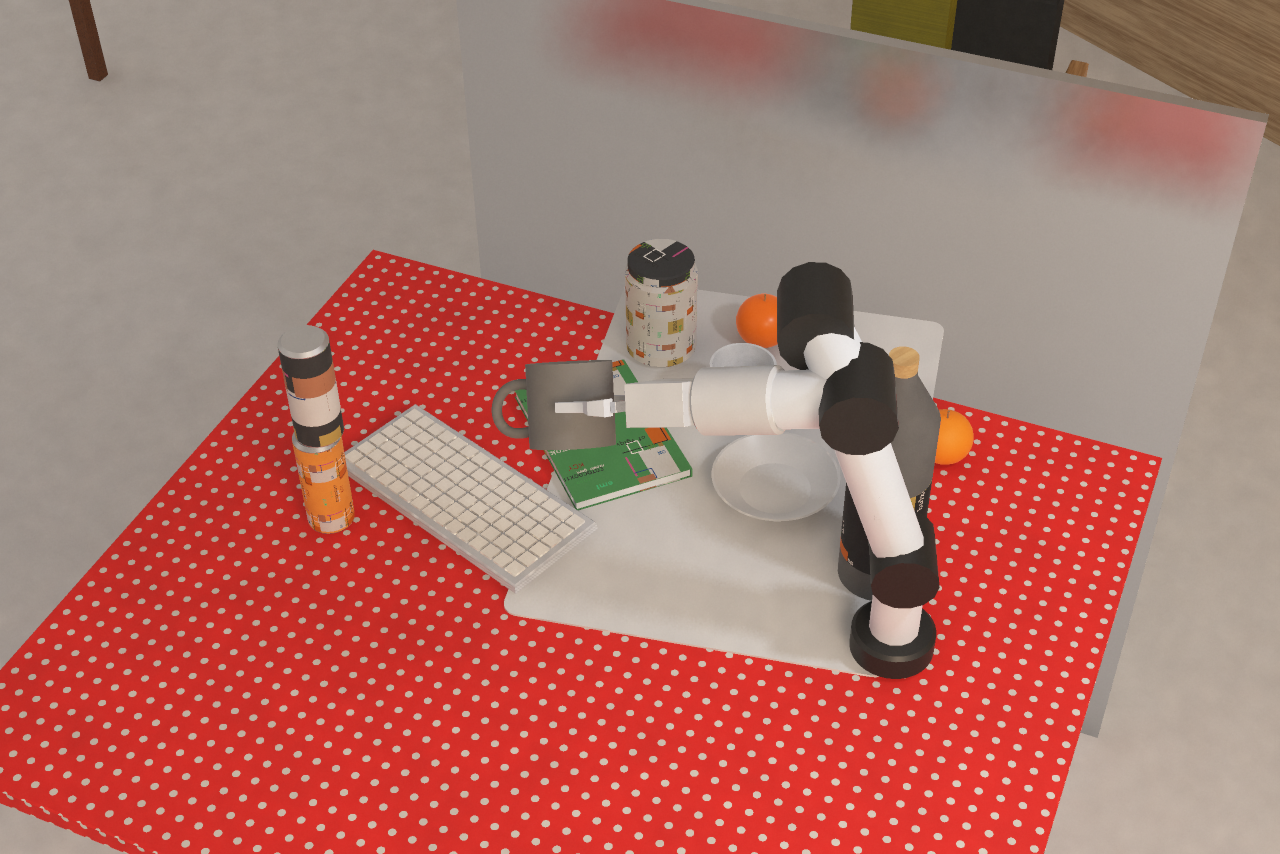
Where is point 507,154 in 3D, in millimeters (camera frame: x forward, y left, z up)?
(2569, 195, 400)

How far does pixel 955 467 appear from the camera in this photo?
2.046 meters

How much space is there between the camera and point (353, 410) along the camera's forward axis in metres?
2.128

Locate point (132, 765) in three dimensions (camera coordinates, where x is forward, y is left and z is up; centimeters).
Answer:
(174.4, 50.6, -33.8)

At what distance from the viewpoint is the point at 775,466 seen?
6.692 ft

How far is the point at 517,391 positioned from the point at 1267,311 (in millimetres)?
2140

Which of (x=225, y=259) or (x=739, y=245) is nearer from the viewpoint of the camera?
(x=739, y=245)

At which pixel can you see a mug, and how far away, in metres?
(553,390), 1.596 metres

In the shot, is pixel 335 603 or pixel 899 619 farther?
pixel 335 603

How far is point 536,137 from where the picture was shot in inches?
99.47

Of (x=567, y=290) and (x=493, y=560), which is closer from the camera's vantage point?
(x=493, y=560)

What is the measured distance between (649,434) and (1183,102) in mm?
755

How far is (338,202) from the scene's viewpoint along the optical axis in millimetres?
3991

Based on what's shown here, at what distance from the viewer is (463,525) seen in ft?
6.418

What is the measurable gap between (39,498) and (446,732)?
5.905 feet

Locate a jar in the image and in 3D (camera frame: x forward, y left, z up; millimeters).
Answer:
[661,303], at (2101, -26, 148)

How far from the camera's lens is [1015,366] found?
244.4cm

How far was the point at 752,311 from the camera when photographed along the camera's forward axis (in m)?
2.164

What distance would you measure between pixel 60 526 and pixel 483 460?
151.0 cm
